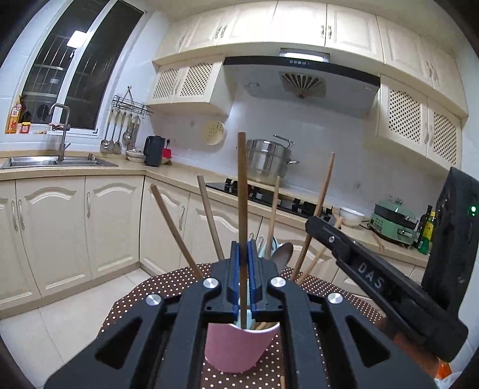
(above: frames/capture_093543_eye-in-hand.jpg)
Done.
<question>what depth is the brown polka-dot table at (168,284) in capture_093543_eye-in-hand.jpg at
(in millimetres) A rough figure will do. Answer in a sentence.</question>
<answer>From the lens, the brown polka-dot table at (168,284) in capture_093543_eye-in-hand.jpg is about 286mm away.</answer>
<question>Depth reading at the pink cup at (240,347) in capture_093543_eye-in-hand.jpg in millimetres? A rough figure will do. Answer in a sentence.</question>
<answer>The camera's distance to the pink cup at (240,347) in capture_093543_eye-in-hand.jpg comes out to 134mm.</answer>
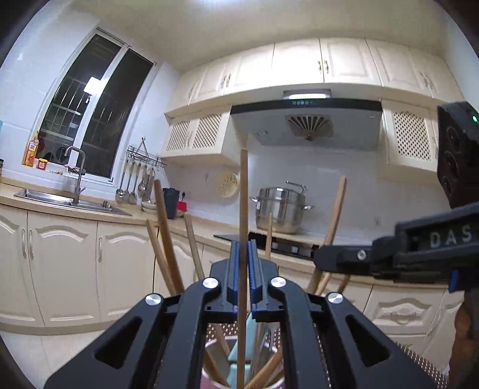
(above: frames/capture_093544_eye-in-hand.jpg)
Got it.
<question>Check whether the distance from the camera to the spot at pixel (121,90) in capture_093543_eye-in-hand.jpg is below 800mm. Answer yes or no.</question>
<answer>No.</answer>
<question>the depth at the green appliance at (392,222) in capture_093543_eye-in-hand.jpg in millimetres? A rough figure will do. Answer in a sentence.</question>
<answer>The picture puts the green appliance at (392,222) in capture_093543_eye-in-hand.jpg at a depth of 628mm.</answer>
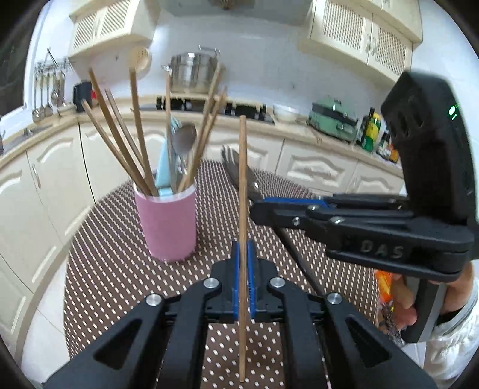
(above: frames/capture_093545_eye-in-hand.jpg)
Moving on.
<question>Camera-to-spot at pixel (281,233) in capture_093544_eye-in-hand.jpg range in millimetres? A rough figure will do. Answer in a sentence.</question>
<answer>Seen from the camera, the spot at pixel (281,233) in capture_093544_eye-in-hand.jpg lies at a depth of 895mm.</answer>
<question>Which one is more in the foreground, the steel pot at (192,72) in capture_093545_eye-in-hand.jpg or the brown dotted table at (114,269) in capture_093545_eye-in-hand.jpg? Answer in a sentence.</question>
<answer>Weighing the steel pot at (192,72) in capture_093545_eye-in-hand.jpg against the brown dotted table at (114,269) in capture_093545_eye-in-hand.jpg for camera distance, the nearer is the brown dotted table.</answer>
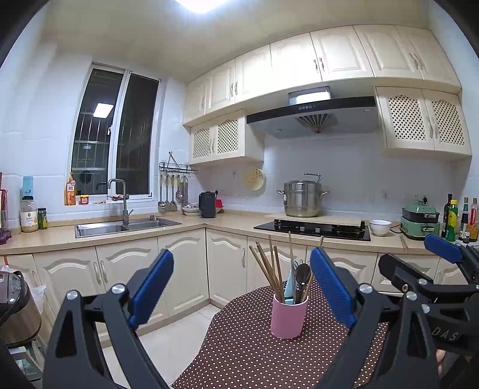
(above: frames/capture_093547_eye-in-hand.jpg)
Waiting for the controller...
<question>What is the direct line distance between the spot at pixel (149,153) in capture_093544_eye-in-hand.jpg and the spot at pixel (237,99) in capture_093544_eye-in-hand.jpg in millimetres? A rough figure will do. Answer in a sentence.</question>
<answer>As the crow flies, the spot at pixel (149,153) in capture_093544_eye-in-hand.jpg to the spot at pixel (237,99) in capture_093544_eye-in-hand.jpg is 888mm.</answer>
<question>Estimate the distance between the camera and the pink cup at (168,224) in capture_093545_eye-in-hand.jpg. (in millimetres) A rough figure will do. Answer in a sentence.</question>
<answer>The estimated depth of the pink cup at (168,224) in capture_093545_eye-in-hand.jpg from the camera is 180mm.</answer>
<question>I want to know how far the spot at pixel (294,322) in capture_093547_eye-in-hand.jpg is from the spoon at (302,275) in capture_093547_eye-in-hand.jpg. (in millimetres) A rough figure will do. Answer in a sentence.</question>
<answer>The straight-line distance between the spot at pixel (294,322) in capture_093547_eye-in-hand.jpg and the spoon at (302,275) in capture_093547_eye-in-hand.jpg is 104mm.</answer>
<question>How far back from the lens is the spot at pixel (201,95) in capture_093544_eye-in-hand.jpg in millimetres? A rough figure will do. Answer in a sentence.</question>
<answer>The picture puts the spot at pixel (201,95) in capture_093544_eye-in-hand.jpg at a depth of 1253mm.</answer>
